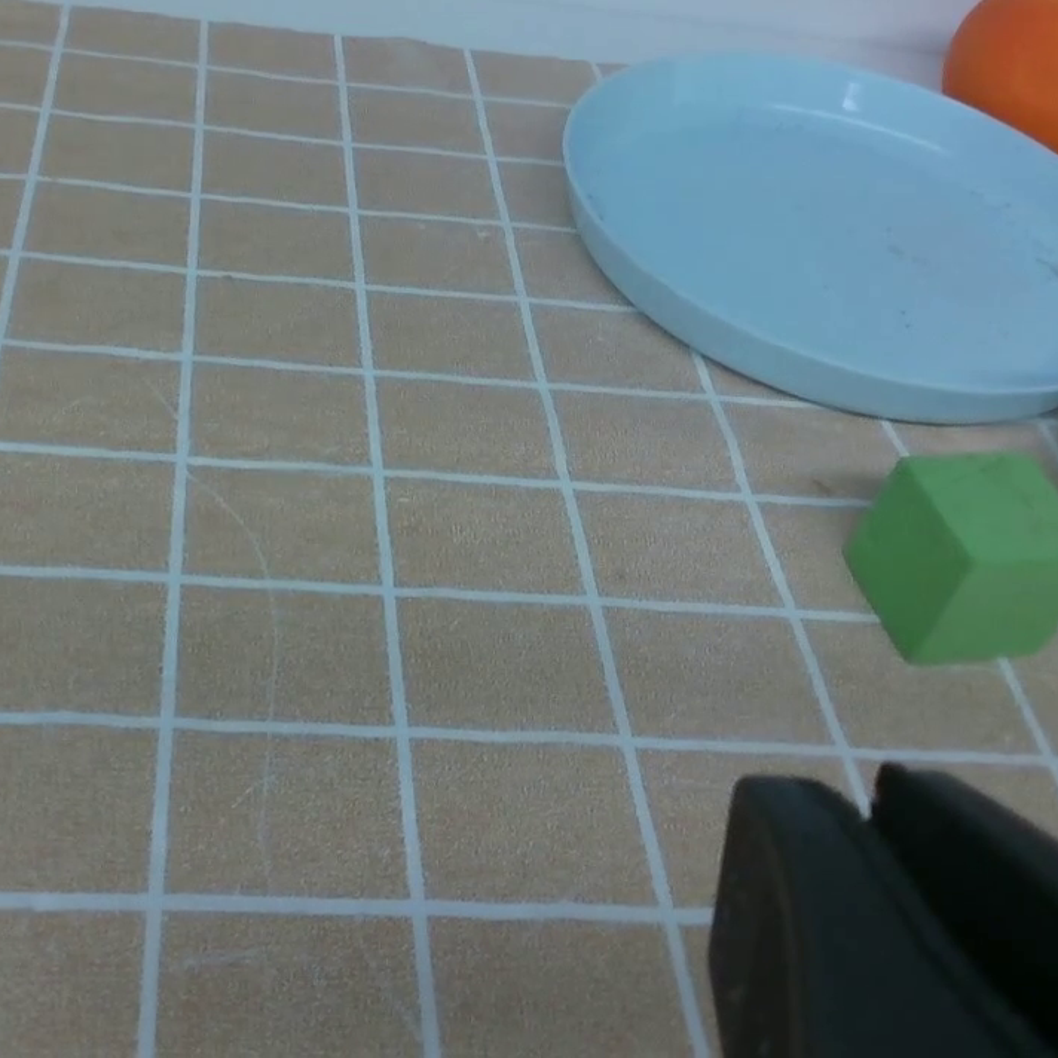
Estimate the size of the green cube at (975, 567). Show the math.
Physical size ≈ 5.4 cm
Opposite edges: (894, 466), (1040, 648)
Size in the image = √((1040 - 894)² + (648 - 466)²) = 233 px
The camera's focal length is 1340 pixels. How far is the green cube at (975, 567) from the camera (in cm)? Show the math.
Depth = focal length · physical size / size in the image = 1340 · 5.4 / 233 = 31.1 cm
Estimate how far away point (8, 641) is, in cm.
27.3
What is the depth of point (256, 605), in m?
0.289
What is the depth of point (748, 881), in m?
0.106
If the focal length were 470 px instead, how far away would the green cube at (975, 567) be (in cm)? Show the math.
Depth = focal length · physical size / size in the image = 470 · 5.4 / 233 = 10.9 cm
